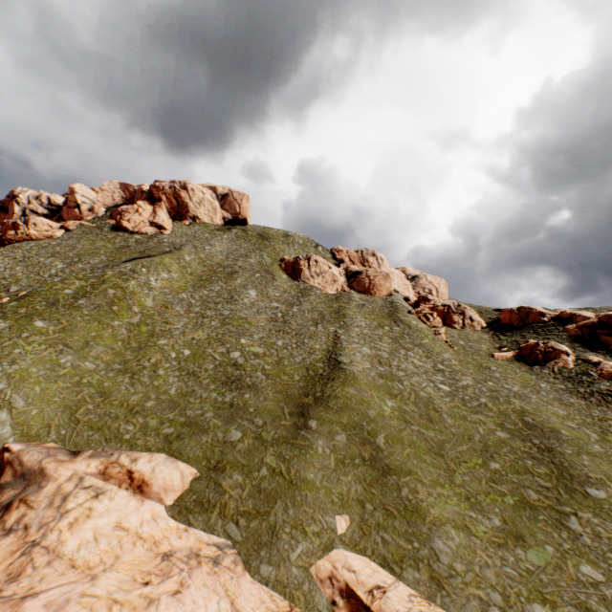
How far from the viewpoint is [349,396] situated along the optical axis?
29.7m

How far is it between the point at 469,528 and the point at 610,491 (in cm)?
1179

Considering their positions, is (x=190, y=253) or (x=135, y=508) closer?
(x=135, y=508)

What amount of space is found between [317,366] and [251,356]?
8232 millimetres

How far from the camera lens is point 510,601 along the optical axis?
15.4 meters

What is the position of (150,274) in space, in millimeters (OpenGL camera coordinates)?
(-24089, 4818, -47438)

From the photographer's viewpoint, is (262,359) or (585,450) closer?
(585,450)

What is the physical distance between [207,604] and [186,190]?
273ft

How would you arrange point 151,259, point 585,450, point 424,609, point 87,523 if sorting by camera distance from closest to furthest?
point 424,609 < point 87,523 < point 585,450 < point 151,259

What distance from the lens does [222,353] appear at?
37.0m

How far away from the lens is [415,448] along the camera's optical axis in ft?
83.0

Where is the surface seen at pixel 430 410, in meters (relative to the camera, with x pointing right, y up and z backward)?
(12.50, -10.49, -30.66)

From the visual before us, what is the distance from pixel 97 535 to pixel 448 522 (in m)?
19.9

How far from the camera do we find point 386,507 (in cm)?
1998

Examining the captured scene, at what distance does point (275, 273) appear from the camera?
64.2m

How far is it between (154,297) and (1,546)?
33.1 metres

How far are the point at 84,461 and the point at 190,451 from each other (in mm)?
6685

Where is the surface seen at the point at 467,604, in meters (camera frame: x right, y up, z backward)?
(7.97, -14.78, -15.13)

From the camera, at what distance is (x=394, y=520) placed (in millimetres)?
19141

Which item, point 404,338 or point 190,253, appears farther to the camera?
point 190,253

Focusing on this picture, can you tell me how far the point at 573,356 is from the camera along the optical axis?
41.4 m

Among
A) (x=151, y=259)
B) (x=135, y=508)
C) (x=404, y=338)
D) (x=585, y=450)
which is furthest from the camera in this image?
(x=151, y=259)

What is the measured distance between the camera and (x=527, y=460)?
25109mm
